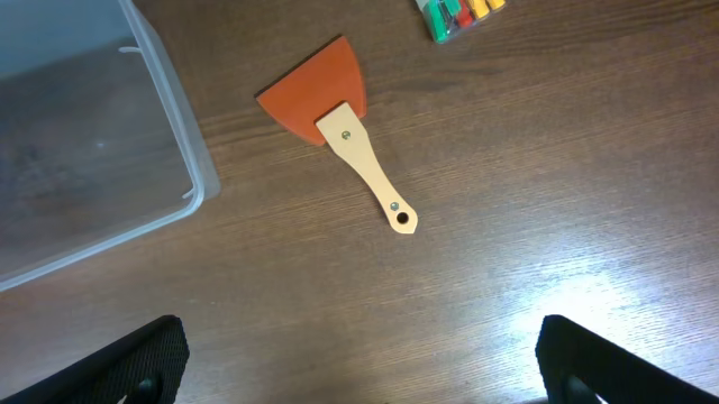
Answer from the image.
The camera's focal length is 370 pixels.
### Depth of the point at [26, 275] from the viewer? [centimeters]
Around 35.9 cm.

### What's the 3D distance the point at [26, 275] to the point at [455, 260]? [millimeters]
It comes to 422 mm.

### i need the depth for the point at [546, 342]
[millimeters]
Approximately 90 mm.

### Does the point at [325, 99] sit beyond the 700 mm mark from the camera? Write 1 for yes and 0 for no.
0

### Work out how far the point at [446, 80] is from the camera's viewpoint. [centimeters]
33.1 cm or so.

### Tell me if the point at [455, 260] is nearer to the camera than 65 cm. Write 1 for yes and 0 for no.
1

